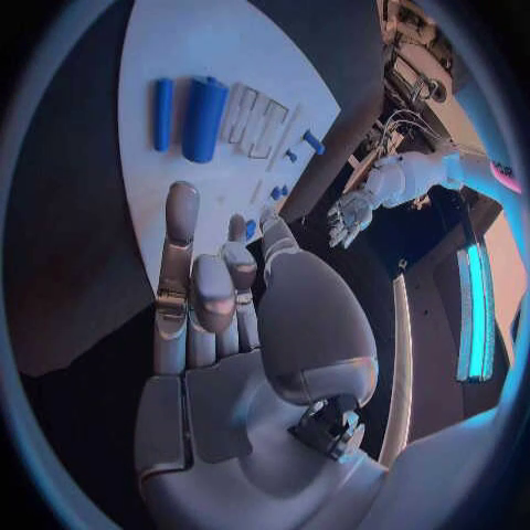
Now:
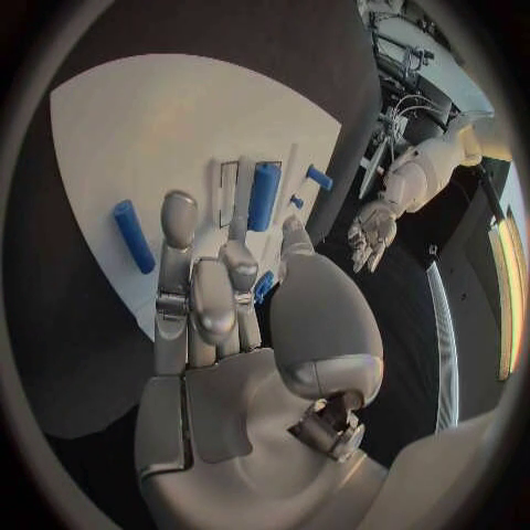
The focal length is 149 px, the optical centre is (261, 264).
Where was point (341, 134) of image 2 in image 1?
[340, 117]
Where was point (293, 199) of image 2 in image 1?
[288, 152]
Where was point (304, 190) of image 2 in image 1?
[299, 148]
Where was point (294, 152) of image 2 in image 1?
[298, 111]
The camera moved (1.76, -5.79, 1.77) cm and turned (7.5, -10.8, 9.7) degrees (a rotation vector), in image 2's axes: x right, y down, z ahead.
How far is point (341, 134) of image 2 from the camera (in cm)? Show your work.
In image 1: (340, 117)
Lens distortion: too large to triangulate
Depth ≈ 25.5 cm
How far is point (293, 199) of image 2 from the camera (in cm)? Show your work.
In image 1: (288, 152)
Lens distortion: too large to triangulate
Depth ≈ 23.2 cm
